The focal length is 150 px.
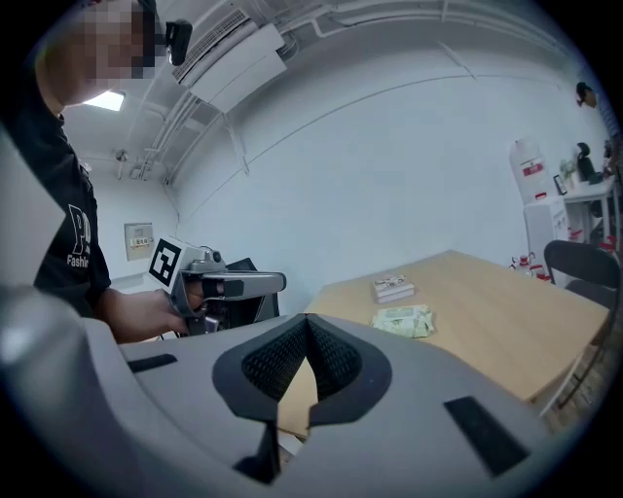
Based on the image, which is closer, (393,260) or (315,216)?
(393,260)

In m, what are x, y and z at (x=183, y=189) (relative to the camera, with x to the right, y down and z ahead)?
(-2.168, -0.957, 1.987)

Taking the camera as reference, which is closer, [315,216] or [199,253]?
[199,253]

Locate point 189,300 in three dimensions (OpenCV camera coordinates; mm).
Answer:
(-151, 70, 148)

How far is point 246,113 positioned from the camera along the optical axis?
4.504 ft

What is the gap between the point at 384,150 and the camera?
939 mm

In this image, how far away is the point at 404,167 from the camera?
35.56 inches

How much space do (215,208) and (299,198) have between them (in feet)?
3.88

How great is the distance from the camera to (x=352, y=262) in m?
1.11

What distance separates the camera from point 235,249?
61.91 inches

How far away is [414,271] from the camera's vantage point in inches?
30.32

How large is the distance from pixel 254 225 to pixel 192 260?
134.2 centimetres

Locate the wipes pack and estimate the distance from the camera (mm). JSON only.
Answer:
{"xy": [403, 320], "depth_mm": 352}

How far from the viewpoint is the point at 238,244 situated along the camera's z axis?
154.8 cm

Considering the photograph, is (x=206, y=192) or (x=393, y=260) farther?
(x=206, y=192)

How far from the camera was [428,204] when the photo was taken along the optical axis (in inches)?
34.29

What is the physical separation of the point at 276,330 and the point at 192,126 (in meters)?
2.67

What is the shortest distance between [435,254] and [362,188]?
0.73m
